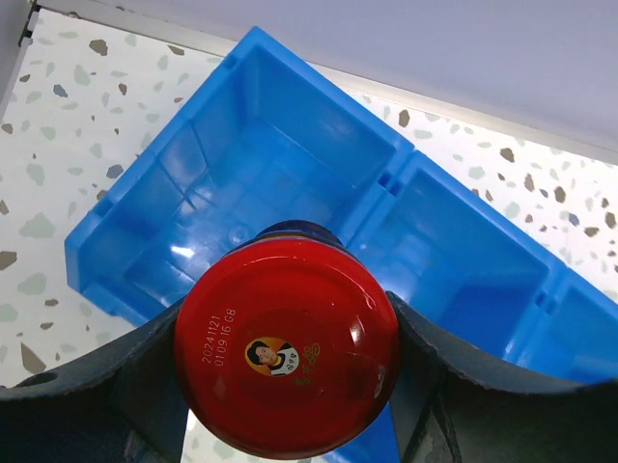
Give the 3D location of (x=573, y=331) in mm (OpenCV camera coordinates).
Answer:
(245, 92, 353)

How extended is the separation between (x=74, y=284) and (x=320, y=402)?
25.4 centimetres

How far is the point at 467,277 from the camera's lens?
1.271 feet

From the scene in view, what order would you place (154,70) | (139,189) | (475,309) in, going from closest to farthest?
(139,189) < (475,309) < (154,70)

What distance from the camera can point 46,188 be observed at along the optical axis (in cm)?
34.3

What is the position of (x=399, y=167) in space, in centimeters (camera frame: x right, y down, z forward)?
(6.3, -5.0, 28.0)

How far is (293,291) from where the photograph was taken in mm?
99

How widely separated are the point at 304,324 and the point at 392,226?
30.2 centimetres

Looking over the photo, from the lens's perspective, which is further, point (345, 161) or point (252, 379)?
point (345, 161)

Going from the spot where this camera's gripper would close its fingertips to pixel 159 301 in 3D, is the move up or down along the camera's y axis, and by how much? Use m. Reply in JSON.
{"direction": "down", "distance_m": 0.037}

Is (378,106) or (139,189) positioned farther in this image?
(378,106)

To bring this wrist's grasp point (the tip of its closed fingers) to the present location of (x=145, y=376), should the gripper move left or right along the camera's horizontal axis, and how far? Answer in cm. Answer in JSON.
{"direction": "left", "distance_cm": 2.9}

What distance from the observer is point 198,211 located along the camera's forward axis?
0.359 metres

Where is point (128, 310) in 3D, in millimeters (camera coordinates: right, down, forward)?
(-144, 58, 289)

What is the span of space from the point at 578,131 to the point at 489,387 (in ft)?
1.729

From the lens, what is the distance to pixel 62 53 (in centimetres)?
36.0

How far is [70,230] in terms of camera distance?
1.120 feet

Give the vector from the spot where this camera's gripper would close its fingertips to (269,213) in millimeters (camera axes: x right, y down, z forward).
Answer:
(-36, -45, 222)

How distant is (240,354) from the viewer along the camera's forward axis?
0.090 m

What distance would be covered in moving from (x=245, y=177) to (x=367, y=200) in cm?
14.8

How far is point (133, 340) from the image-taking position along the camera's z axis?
95 millimetres

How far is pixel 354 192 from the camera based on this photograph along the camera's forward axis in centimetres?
34.9

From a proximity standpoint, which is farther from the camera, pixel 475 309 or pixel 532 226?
pixel 532 226

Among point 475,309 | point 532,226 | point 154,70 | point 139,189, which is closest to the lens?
point 139,189

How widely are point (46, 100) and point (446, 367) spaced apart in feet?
1.394

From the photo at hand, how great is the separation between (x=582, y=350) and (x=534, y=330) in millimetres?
144

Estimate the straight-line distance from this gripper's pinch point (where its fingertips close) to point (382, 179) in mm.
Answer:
155
